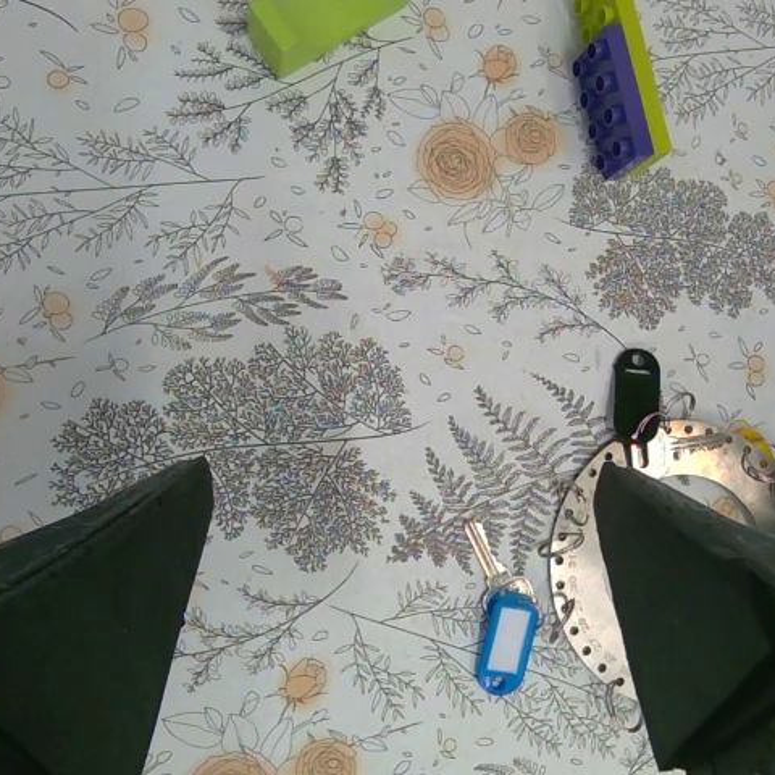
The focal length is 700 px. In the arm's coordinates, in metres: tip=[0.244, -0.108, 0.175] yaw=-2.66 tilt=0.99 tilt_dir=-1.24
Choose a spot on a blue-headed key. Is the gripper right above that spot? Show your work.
Blue-headed key: at (507, 638)
Where the gripper would land: (322, 472)
Gap right in the image ≈ 0.085 m
Gap up in the image ≈ -0.075 m
Image right, in the arm's axes = (cos(yaw), sin(yaw)) = (cos(-2.66), sin(-2.66)) = (-0.886, -0.463)
Image up, in the arm's axes = (-sin(yaw), cos(yaw)) = (0.463, -0.886)
Move = gap right × image right + gap up × image up = 0.085 × (-0.886, -0.463) + (-0.075) × (0.463, -0.886) = (-0.110, 0.027) m
New position = tip + move = (0.244, -0.108) + (-0.110, 0.027) = (0.134, -0.081) m
Length of the move = √((-0.110)² + 0.027²) = 0.113 m
Lined up (within 0.02 m)? 0.113 ≥ 0.02, so no
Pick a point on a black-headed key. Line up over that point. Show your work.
Black-headed key: at (636, 391)
Where the gripper would land: (322, 472)
Gap right in the image ≈ 0.152 m
Gap up in the image ≈ 0.040 m
Image right, in the arm's axes = (cos(yaw), sin(yaw)) = (cos(-2.66), sin(-2.66)) = (-0.886, -0.463)
Image up, in the arm's axes = (-sin(yaw), cos(yaw)) = (0.463, -0.886)
Move = gap right × image right + gap up × image up = 0.152 × (-0.886, -0.463) + 0.040 × (0.463, -0.886) = (-0.116, -0.106) m
New position = tip + move = (0.244, -0.108) + (-0.116, -0.106) = (0.128, -0.214) m
Length of the move = √((-0.116)² + (-0.106)²) = 0.157 m
Lined up before moving (within 0.02 m)? 0.157 ≥ 0.02, so no
